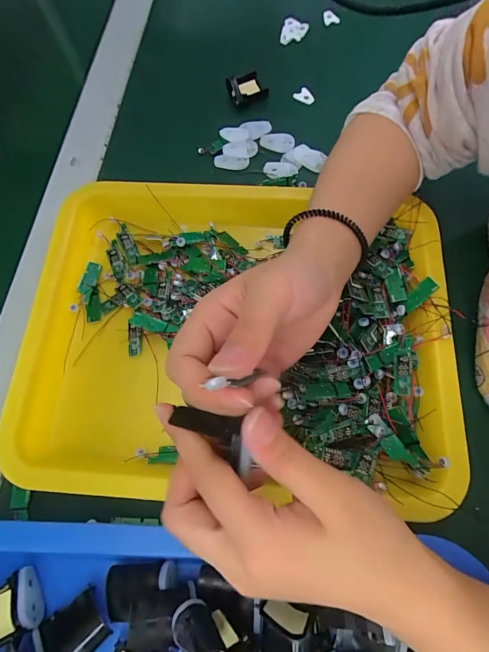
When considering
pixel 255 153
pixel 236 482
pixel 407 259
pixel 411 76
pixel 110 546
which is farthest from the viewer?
pixel 255 153

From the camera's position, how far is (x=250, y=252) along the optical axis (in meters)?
0.316

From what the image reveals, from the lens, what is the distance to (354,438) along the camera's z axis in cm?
25.3

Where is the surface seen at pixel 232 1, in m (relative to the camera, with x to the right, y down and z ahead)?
(-0.018, -0.491, 0.543)

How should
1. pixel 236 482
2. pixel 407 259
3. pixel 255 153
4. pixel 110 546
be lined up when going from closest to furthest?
pixel 236 482
pixel 110 546
pixel 407 259
pixel 255 153

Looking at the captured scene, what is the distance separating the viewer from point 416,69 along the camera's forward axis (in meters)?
0.247

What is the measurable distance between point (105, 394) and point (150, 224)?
165mm

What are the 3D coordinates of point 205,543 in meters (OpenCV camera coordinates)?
(-0.017, 0.094, 0.148)

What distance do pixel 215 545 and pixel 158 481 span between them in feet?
0.337

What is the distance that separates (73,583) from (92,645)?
0.131ft

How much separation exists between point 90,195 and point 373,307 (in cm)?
26.6

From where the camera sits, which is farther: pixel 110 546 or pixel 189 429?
pixel 110 546

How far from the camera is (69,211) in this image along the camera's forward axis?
1.055 feet

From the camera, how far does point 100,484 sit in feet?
0.778

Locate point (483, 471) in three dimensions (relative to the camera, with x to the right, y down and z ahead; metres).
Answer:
(0.184, 0.112, 0.265)

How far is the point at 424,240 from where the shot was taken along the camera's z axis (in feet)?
0.960

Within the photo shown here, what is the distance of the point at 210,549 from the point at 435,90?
0.300 m

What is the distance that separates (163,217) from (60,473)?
23.3 centimetres

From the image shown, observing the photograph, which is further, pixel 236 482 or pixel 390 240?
pixel 390 240

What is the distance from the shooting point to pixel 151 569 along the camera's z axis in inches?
8.75

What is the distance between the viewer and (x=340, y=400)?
10.02 inches

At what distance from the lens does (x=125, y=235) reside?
33.3 centimetres

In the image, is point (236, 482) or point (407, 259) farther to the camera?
point (407, 259)
